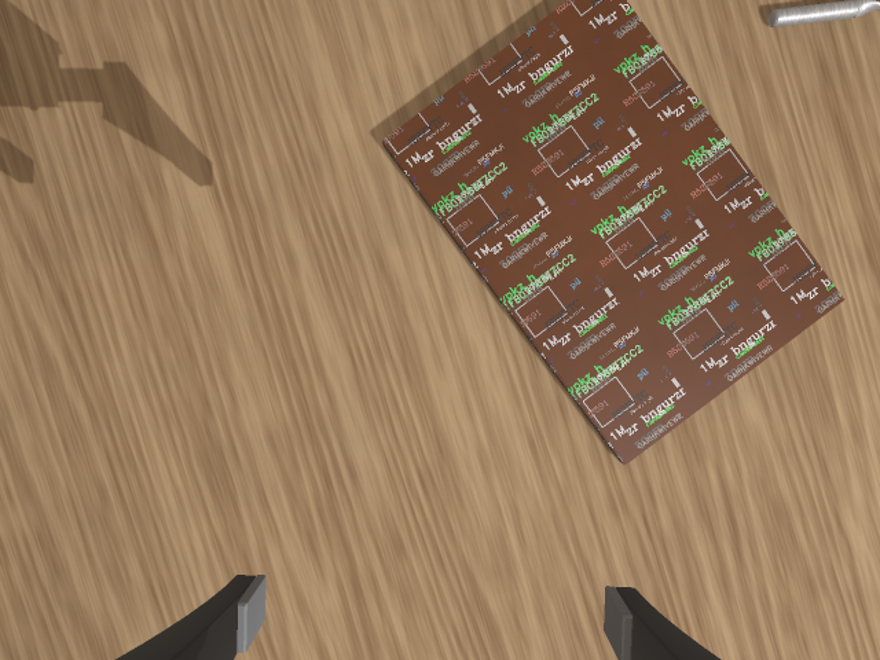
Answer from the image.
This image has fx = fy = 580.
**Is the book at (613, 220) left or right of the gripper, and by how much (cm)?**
right by 10.7 centimetres

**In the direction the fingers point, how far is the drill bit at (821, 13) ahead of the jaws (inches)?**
8.5 inches

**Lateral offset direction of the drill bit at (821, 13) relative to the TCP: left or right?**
right

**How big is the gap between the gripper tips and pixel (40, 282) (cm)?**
34.2 centimetres

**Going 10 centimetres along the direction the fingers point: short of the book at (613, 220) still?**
yes

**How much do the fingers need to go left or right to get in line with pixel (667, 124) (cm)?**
right by 13.9 centimetres

